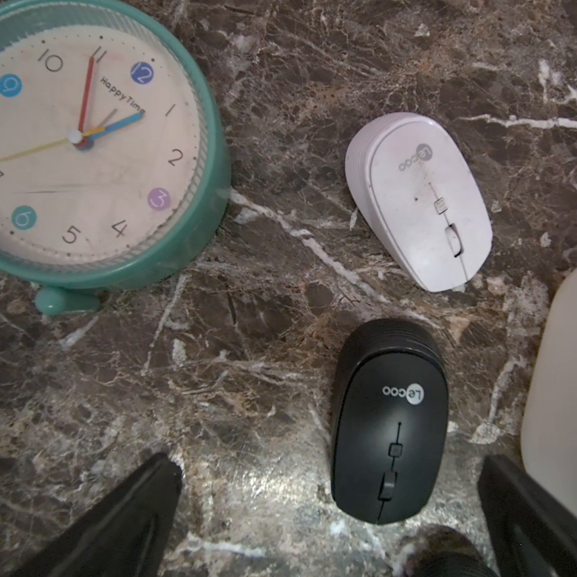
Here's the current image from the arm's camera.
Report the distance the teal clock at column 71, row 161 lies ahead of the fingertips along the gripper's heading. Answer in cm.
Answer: approx. 9.4 centimeters
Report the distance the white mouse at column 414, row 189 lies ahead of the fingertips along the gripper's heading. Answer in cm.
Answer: approx. 10.5 centimeters
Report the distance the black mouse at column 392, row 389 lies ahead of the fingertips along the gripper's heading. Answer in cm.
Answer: approx. 5.5 centimeters
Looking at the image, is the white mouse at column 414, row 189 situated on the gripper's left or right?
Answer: right
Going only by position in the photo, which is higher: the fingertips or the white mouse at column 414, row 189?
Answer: the white mouse at column 414, row 189
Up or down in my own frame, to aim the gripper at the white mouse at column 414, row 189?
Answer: up
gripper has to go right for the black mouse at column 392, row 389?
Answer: yes
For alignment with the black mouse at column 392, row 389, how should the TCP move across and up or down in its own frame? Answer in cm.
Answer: right 3.0 centimeters, then down 2.2 centimeters
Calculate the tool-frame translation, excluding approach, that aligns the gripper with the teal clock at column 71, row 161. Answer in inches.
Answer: left 4.6 inches, then up 2.7 inches
